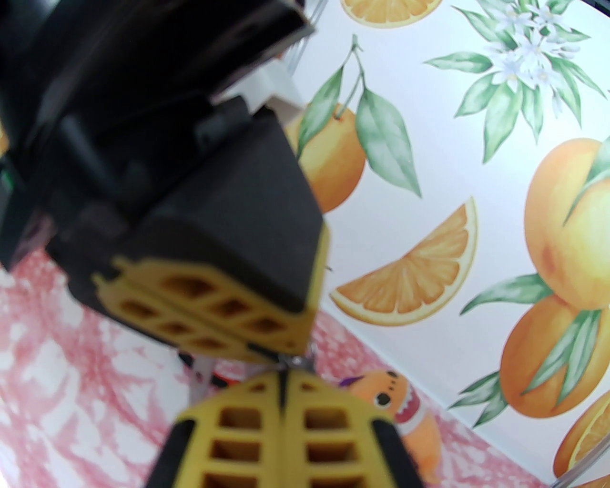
Operator: For this photo, is the point at (237,426) or the point at (472,322) closer to the camera?
Robot: The point at (237,426)
Operator: Depth reading at the point at (271,398)?
Robot: ~0.068 metres
Operator: Depth to the point at (227,310), please.
Robot: ~0.067 metres
Operator: What distance separates the point at (243,425) from the camera?
Robot: ~0.067 metres
Operator: What distance is the point at (490,242) from the camera at?
Robot: ~0.478 metres
Operator: Judging from the image, how far is the point at (490,242) from the point at (472,322)?
Robot: ~0.152 metres
Operator: How far apart are the point at (350,433) and the point at (271,398) in real space, point to point?
Robot: ~0.022 metres
Operator: How much distance separates the camera from the point at (350,433)?
Robot: ~0.054 metres
